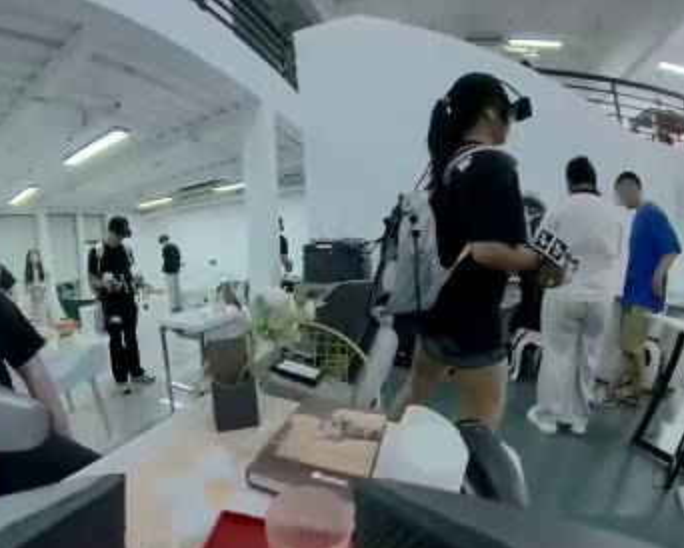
Prompt: Estimate depth: the cup near <311, 541>.
(A) 0.76m
(B) 0.39m
(C) 0.20m
(D) 0.10m
Response: C

Prompt: At what distance from the camera does pixel <249, 87> appear?
(A) 3.76m
(B) 2.37m
Response: B

Prompt: Of the two, pixel <173, 207> and pixel <369, 111>, which is closest to the camera?
(A) pixel <369, 111>
(B) pixel <173, 207>
Response: A

Prompt: Estimate depth: pixel <251, 547>.
(A) 0.13m
(B) 0.24m
Response: B

Prompt: When you look at this photo, can you tell me which of the two, pixel <321, 89> or pixel <121, 121>, is positioned farther away from the camera that took it?
(A) pixel <121, 121>
(B) pixel <321, 89>
Response: B

Prompt: I want to know how far pixel <281, 133> is from the camera.
(A) 1.65m
(B) 3.50m
Response: B

